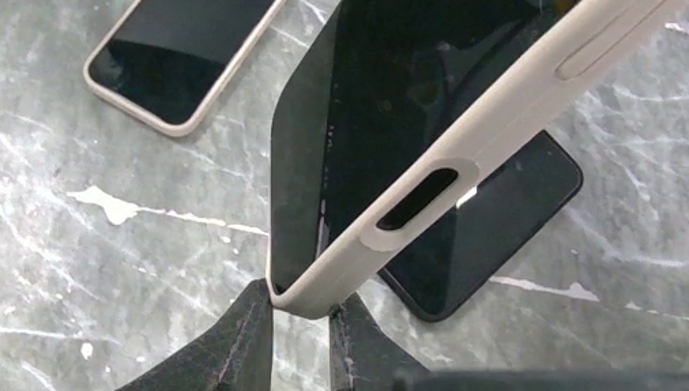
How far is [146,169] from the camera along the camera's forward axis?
0.348 meters

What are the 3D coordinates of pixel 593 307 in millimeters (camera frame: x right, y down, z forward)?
(157, 71, 375)

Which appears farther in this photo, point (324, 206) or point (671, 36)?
point (671, 36)

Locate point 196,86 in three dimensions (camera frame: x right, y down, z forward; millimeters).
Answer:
(-90, -66, 360)

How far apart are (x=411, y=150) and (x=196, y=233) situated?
0.265 m

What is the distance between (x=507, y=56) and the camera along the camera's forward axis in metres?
0.084

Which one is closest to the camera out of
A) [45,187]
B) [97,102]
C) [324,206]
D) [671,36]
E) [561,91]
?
[561,91]

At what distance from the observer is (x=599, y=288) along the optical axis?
38.0cm

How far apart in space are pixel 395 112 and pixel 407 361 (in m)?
0.043

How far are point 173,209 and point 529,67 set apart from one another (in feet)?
0.963

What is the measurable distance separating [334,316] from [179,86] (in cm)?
27.1

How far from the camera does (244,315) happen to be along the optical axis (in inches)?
4.67

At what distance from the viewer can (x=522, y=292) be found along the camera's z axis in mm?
369

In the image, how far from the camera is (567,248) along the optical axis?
0.385m

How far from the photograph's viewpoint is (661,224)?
0.404 m

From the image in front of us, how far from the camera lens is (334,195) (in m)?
0.116

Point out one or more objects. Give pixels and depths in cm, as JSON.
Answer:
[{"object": "bare black phone", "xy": [509, 209], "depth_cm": 37.4}]

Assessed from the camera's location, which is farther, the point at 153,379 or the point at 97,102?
the point at 97,102
